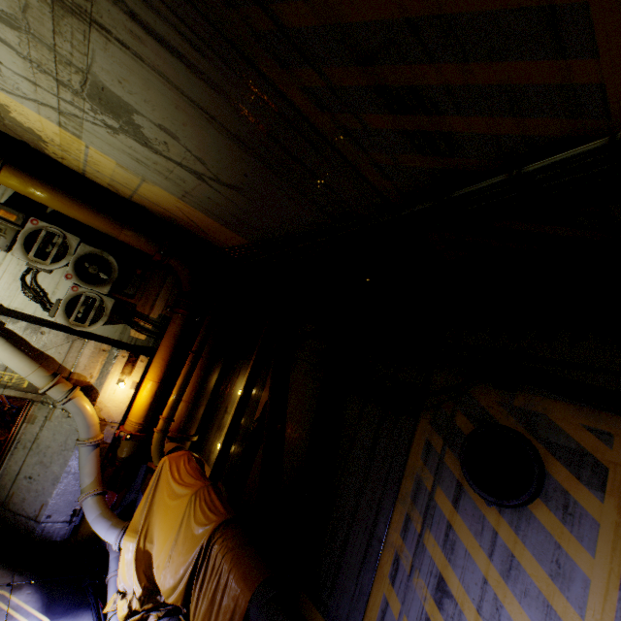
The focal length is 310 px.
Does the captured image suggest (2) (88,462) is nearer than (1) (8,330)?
No

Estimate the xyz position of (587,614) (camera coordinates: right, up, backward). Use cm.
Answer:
(235, -258, -263)

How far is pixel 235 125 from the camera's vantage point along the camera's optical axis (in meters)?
3.29

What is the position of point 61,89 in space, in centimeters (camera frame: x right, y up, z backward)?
(-301, 267, -375)

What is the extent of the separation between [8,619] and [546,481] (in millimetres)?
7724

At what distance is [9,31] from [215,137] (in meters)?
2.14

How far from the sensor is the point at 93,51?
2.98 meters

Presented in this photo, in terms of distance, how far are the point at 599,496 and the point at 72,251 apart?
8516 mm

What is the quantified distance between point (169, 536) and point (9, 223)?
630cm

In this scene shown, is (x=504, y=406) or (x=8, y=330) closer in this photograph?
(x=504, y=406)

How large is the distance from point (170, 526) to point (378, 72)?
276 inches

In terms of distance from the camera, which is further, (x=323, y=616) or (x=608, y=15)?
(x=323, y=616)

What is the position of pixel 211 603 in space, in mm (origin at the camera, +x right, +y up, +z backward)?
(-1339, -3938, -4180)

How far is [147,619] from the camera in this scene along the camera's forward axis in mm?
4910

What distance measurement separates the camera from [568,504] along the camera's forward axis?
117 inches

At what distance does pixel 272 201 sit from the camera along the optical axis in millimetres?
4605

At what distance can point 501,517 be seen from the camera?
329 cm

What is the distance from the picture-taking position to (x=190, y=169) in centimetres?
454

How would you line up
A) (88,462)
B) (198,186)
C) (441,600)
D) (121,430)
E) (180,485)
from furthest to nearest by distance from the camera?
1. (121,430)
2. (88,462)
3. (180,485)
4. (198,186)
5. (441,600)

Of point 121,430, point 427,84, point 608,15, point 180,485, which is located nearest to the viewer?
point 608,15

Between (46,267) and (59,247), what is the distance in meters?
0.48

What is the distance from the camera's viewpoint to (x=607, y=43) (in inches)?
64.6

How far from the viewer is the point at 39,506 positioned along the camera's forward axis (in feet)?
20.7
